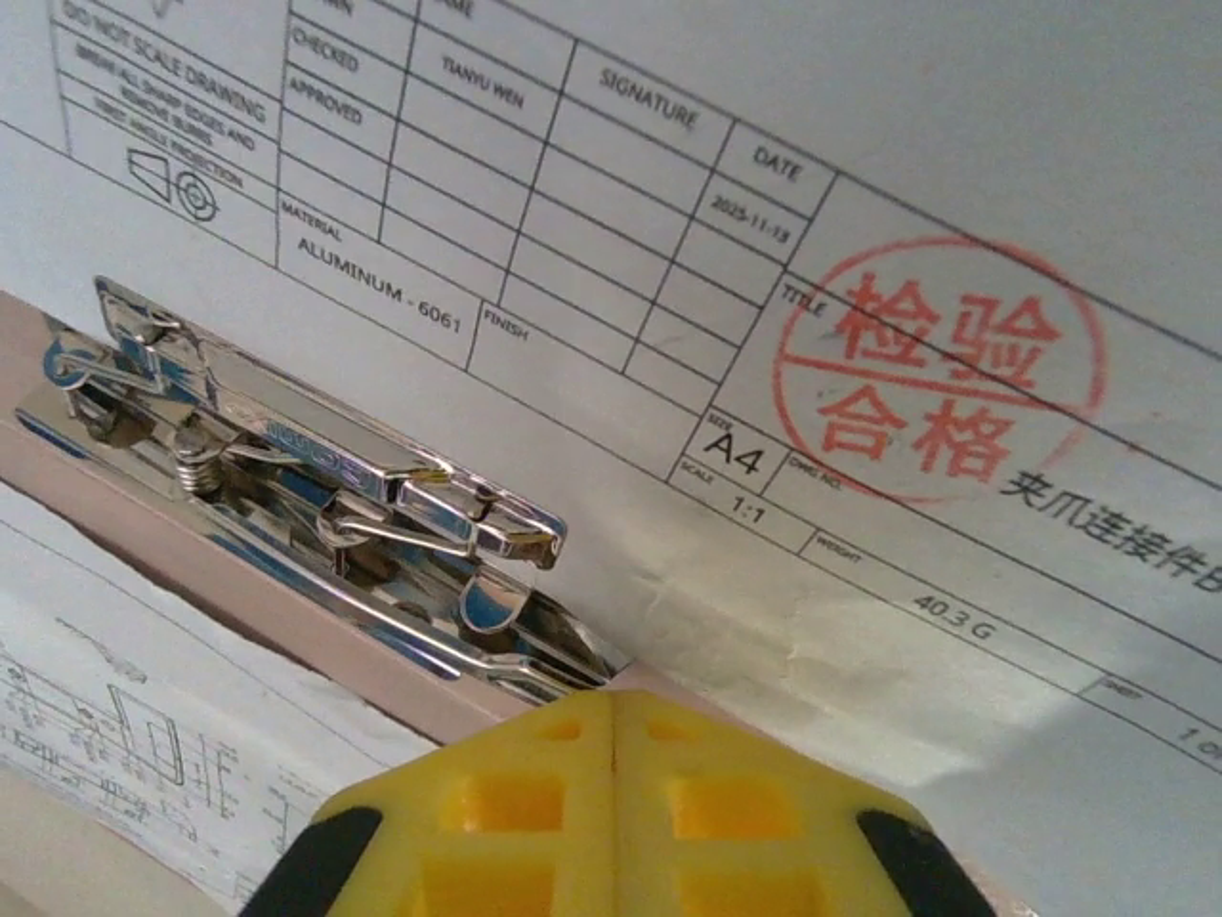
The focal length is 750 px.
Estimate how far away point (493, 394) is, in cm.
8.4
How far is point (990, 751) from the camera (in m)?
0.09
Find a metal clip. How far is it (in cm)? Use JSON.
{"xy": [350, 511], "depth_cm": 10.4}
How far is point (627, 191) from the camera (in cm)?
6.5
